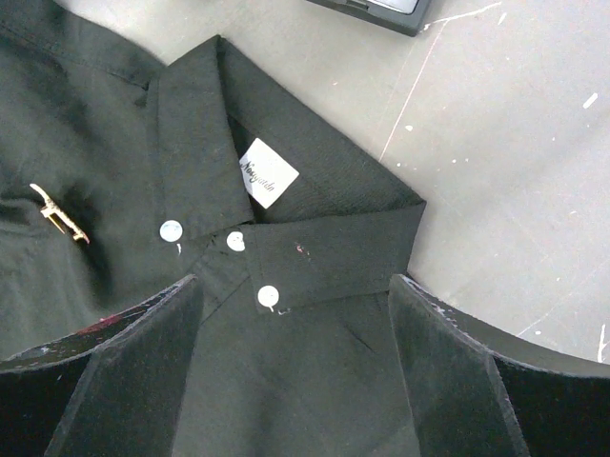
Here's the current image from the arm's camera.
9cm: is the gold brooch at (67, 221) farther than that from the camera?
yes
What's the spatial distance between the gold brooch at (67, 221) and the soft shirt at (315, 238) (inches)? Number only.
5.7
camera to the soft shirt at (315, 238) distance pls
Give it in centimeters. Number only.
19.8
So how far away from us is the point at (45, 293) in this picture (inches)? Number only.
9.2
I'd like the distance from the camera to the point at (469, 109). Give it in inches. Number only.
7.7
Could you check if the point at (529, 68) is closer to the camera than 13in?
yes
